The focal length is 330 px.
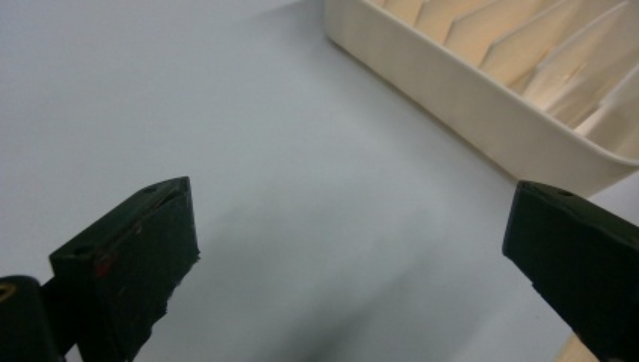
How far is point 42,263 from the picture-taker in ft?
0.491

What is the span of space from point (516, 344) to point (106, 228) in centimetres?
16.6

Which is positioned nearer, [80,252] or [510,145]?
[80,252]

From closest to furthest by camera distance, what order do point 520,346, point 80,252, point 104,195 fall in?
point 80,252
point 520,346
point 104,195

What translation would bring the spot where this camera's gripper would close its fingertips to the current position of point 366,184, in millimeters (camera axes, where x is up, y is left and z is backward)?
(5, -18, -75)

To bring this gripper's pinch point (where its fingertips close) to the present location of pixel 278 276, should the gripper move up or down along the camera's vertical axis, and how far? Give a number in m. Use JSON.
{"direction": "down", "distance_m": 0.038}

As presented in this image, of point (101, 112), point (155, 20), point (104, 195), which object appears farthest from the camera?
point (155, 20)

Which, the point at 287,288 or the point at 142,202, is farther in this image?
the point at 287,288

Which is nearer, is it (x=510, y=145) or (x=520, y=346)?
(x=520, y=346)

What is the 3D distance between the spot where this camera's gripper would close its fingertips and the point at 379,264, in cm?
6.2

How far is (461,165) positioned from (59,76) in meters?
0.269

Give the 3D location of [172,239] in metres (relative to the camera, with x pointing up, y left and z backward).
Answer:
(-0.014, 0.036, -0.080)

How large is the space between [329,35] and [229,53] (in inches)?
3.03

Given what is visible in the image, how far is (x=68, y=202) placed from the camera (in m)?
0.167

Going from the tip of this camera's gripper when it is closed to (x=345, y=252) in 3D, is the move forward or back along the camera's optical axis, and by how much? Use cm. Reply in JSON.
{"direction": "forward", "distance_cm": 5.0}

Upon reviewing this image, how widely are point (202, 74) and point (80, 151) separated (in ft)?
0.297

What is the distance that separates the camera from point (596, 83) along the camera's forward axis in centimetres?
22.6

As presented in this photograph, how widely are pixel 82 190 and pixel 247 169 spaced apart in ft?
0.285

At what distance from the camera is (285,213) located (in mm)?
174

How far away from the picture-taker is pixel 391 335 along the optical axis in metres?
0.144

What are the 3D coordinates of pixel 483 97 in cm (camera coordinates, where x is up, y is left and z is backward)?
(4.5, -8.7, -17.3)

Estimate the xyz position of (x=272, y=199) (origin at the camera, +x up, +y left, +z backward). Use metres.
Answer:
(-0.010, 0.026, -0.178)

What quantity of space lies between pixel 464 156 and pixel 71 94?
0.834 ft

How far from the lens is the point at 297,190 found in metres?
0.182

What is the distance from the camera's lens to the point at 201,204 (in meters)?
0.173

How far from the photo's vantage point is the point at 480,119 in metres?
0.184

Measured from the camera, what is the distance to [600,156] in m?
0.143
